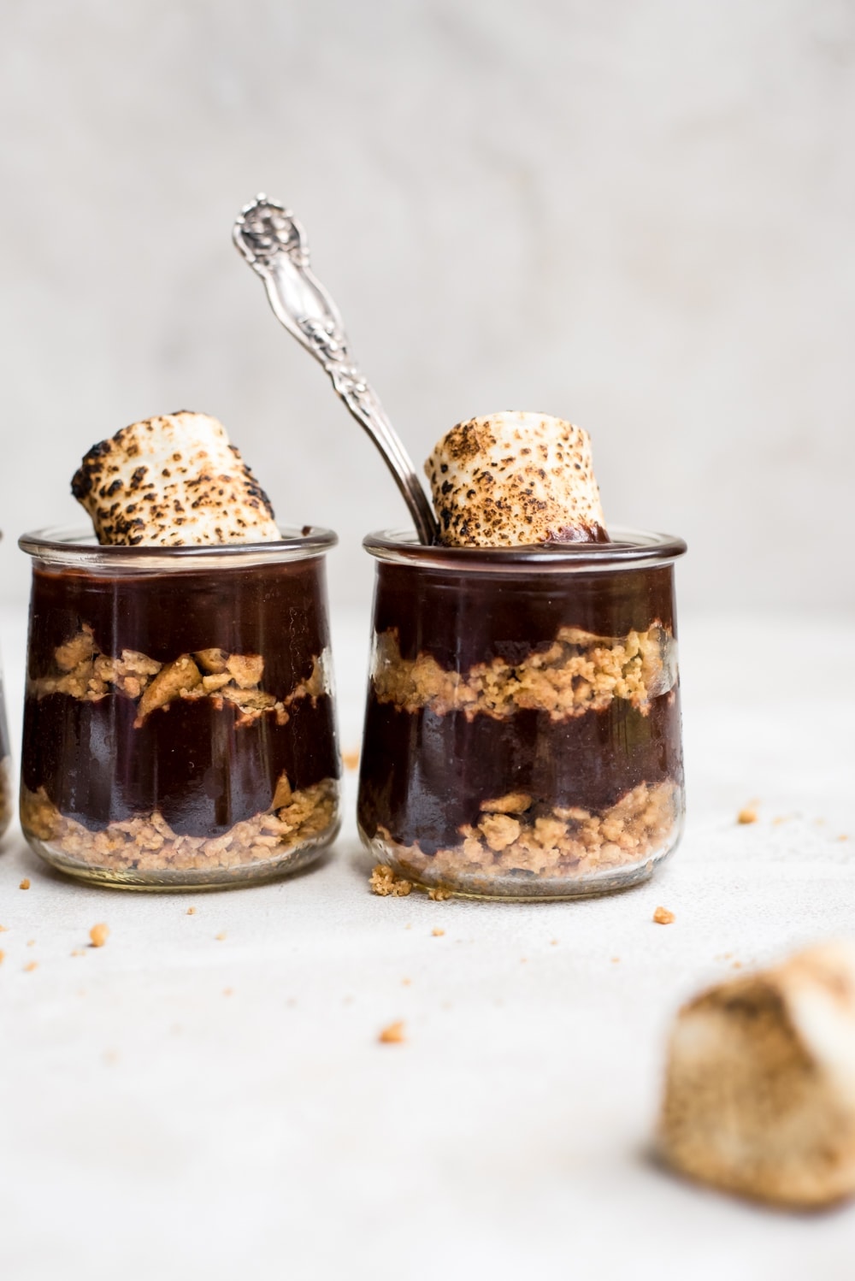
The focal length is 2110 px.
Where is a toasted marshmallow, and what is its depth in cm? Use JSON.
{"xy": [172, 487], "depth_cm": 46.9}
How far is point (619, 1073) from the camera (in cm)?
39.0
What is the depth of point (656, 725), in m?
0.470
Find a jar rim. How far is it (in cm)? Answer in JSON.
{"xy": [532, 556], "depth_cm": 44.7}
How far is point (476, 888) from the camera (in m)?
0.463
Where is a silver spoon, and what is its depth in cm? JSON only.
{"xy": [324, 334], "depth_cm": 50.3}
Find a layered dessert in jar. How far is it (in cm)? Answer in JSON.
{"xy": [524, 679], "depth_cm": 45.2}
